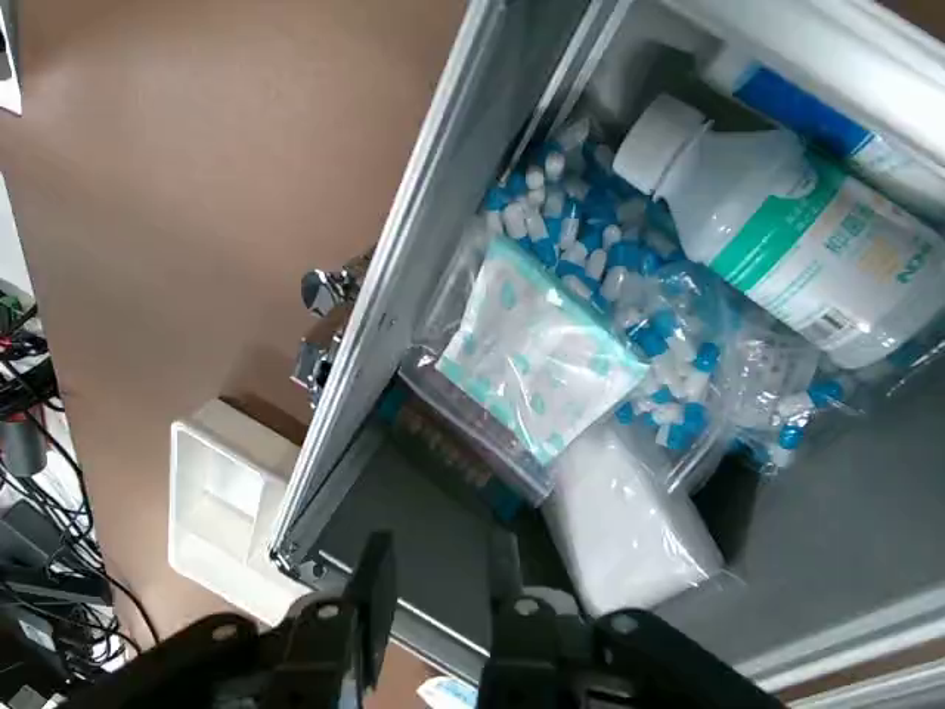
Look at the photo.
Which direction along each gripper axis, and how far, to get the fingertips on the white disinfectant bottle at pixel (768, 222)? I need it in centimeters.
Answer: 9.1 centimeters right; 9.1 centimeters up; 1.5 centimeters forward
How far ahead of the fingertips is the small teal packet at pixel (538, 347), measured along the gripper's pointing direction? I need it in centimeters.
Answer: 5.2 centimeters
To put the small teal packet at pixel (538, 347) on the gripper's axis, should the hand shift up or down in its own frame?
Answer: Up
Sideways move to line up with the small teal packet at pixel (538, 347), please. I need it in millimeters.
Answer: 31 millimeters right
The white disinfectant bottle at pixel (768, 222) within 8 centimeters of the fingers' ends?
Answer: No
